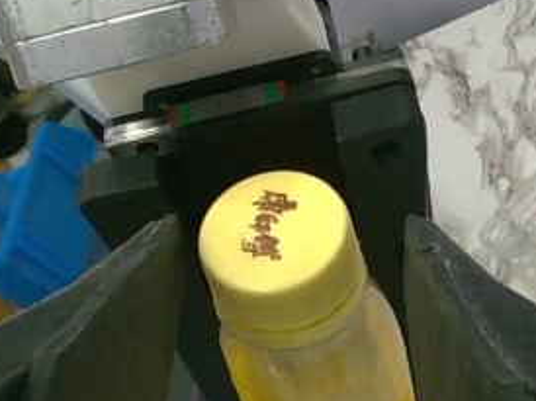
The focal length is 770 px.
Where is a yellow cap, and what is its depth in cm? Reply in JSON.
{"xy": [278, 245], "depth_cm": 14.0}
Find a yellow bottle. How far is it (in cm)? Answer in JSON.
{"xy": [312, 337], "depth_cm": 14.6}
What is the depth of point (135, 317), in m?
0.110
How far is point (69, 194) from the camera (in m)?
0.902
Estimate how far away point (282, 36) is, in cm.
18.7
